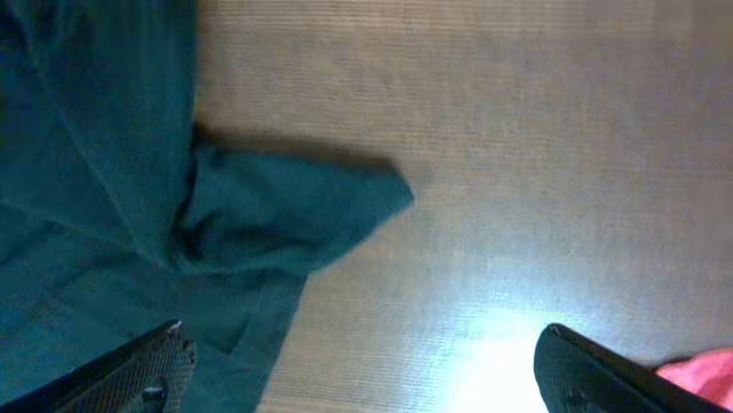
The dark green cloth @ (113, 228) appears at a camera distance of 235mm.
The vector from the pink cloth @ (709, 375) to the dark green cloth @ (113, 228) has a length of 391mm.
